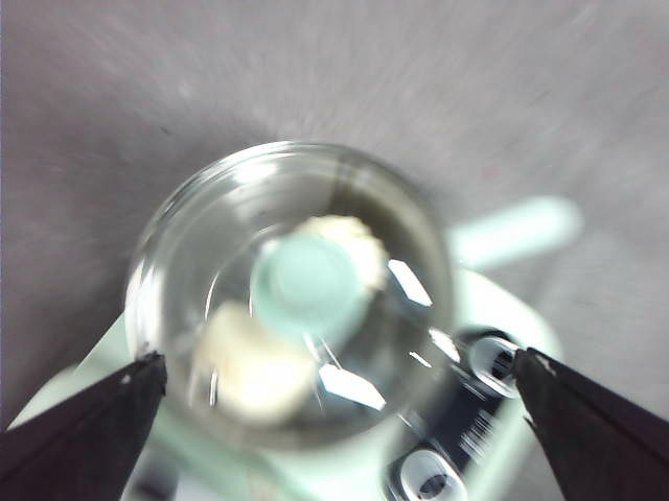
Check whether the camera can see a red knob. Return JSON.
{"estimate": false}
